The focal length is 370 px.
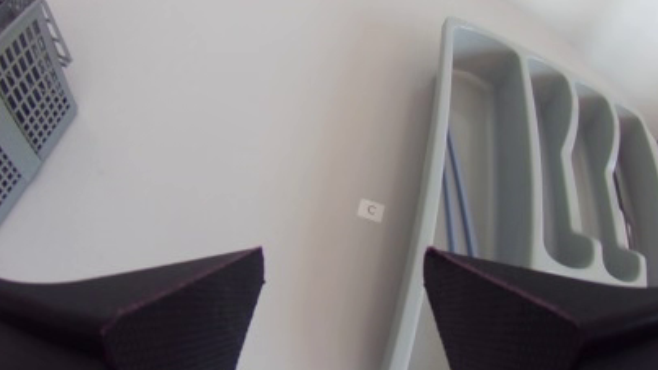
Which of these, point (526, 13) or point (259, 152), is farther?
point (526, 13)

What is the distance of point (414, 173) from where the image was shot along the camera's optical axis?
0.295m

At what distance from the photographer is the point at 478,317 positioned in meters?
0.078

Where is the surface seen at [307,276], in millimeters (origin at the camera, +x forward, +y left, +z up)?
(237, 15, -60)

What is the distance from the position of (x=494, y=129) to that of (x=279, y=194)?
0.715 ft

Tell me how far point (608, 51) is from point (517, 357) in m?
0.754

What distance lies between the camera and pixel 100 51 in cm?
30.5

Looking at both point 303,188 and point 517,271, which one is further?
point 303,188

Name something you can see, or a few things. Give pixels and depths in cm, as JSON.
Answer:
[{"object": "organizer", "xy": [526, 212], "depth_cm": 24.4}]

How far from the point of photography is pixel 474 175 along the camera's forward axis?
1.007ft

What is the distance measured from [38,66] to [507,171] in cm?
37.9

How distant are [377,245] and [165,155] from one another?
17.1 centimetres

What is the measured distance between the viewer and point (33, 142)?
0.700 ft

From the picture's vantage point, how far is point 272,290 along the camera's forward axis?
0.750 ft

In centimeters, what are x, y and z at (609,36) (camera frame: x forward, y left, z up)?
(51.1, -53.2, 27.4)

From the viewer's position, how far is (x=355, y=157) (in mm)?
293

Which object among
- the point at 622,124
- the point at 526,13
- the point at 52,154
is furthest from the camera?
the point at 526,13

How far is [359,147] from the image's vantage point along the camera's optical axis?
11.79 inches
